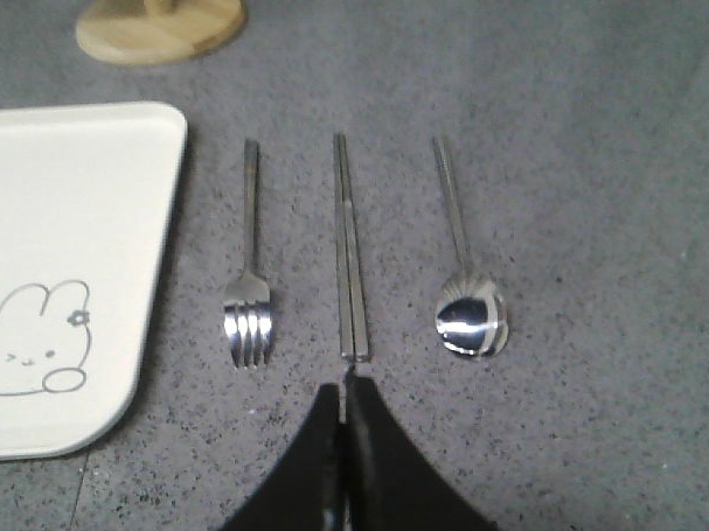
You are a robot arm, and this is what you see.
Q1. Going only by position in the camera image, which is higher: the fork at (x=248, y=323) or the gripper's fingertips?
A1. the fork at (x=248, y=323)

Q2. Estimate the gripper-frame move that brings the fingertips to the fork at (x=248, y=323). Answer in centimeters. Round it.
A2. left by 5 centimeters, down by 6 centimeters, forward by 17 centimeters

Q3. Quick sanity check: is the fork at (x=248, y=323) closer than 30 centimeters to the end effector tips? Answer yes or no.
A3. yes

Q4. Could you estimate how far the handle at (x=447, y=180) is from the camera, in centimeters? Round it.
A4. 36 centimeters

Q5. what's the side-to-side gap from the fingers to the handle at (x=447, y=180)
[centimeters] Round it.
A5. right by 7 centimeters

